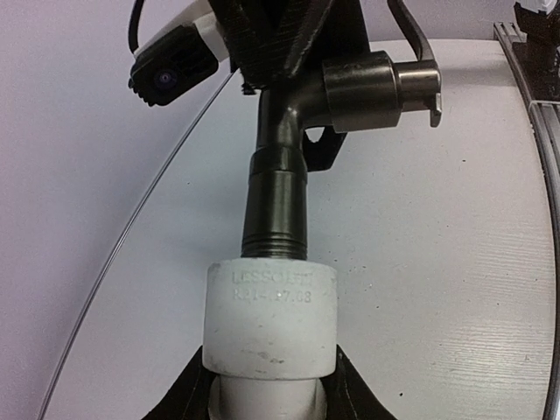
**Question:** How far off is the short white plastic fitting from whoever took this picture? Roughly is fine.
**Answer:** The camera is 0.06 metres from the short white plastic fitting.

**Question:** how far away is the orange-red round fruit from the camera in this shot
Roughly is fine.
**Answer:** I don't see the orange-red round fruit anywhere in the frame.

